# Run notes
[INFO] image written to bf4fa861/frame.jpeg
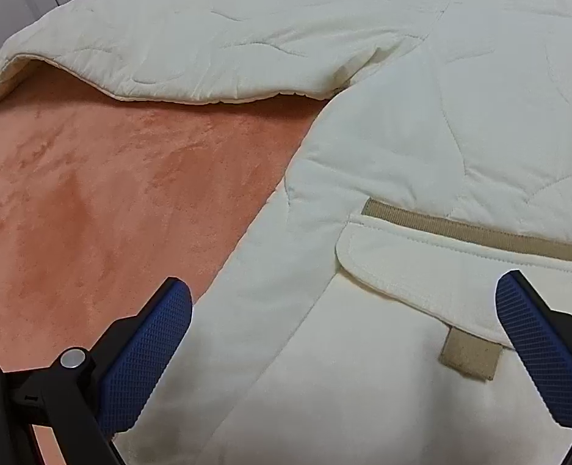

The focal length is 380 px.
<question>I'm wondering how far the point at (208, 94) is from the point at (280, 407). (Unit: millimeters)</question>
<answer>Approximately 195 mm</answer>
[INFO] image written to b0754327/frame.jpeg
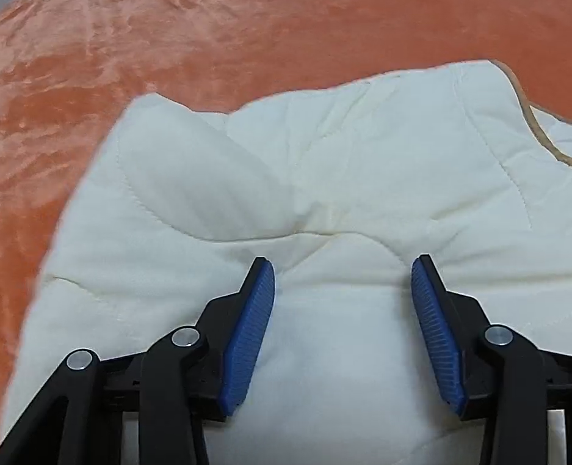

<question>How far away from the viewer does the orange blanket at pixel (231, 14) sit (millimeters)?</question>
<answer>Approximately 266 mm</answer>
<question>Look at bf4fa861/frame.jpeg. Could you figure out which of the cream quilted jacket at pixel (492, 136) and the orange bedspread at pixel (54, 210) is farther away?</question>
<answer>The orange bedspread</answer>
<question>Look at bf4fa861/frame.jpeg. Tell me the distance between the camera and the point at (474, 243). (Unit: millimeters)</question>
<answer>Approximately 167 mm</answer>
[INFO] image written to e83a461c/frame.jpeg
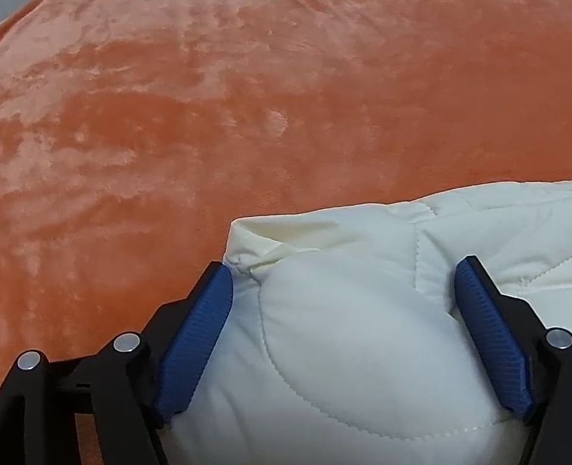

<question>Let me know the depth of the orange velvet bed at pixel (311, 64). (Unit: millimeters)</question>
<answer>Approximately 185 mm</answer>
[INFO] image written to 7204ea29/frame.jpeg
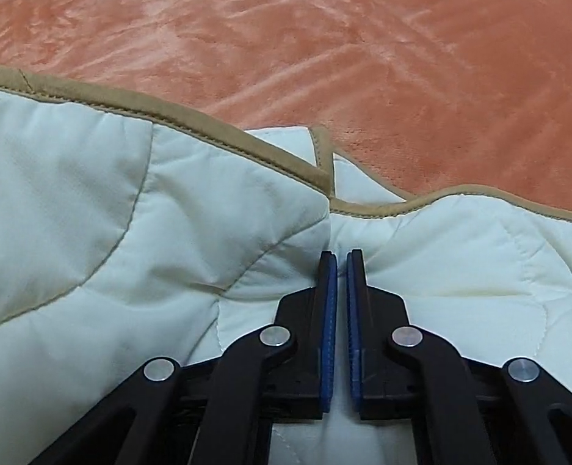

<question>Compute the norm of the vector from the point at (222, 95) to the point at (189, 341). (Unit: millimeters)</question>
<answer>Approximately 109 mm</answer>
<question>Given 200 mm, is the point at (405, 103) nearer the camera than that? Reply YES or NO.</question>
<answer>YES</answer>
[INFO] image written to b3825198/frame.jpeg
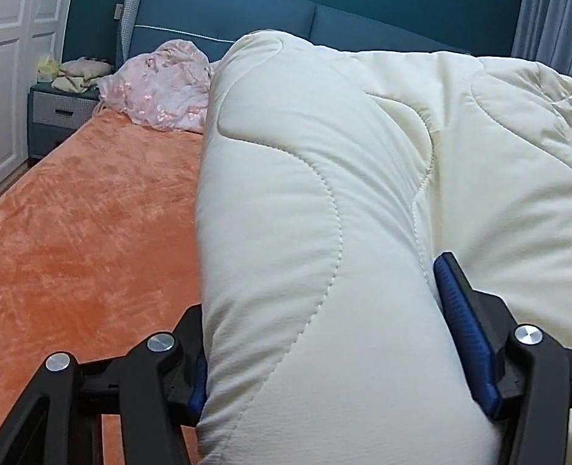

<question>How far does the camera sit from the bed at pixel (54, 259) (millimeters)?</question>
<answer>Approximately 612 mm</answer>
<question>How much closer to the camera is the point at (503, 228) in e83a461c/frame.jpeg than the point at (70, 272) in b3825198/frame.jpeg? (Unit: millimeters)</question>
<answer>480 mm</answer>
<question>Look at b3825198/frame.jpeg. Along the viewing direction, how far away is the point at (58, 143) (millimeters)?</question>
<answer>Approximately 1662 mm</answer>
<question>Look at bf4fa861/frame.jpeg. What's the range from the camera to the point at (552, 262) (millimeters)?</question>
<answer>Approximately 155 mm</answer>
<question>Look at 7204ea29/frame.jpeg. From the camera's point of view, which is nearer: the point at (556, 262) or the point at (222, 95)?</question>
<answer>The point at (556, 262)</answer>
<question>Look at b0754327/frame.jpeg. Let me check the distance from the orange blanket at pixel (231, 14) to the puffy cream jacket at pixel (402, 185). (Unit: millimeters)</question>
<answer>Approximately 218 mm</answer>
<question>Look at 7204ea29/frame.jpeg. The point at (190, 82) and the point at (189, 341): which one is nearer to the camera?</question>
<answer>The point at (189, 341)</answer>
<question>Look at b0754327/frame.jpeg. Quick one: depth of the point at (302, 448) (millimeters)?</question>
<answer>Approximately 90 mm</answer>
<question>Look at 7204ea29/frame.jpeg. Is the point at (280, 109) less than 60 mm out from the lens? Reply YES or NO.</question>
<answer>NO</answer>
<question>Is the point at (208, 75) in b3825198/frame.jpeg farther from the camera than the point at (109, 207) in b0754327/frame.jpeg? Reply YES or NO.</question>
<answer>YES</answer>
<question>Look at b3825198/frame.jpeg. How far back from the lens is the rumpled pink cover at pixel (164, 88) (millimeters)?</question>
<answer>Approximately 1381 mm</answer>
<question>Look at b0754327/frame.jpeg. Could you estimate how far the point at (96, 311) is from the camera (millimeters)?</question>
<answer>Approximately 113 mm</answer>
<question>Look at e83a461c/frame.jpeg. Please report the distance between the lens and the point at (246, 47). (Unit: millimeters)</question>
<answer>Approximately 193 mm</answer>
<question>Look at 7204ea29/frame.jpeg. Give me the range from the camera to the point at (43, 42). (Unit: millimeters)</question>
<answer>Approximately 178 mm</answer>
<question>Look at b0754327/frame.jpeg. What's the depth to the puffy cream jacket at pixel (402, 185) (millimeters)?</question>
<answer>Approximately 146 mm</answer>
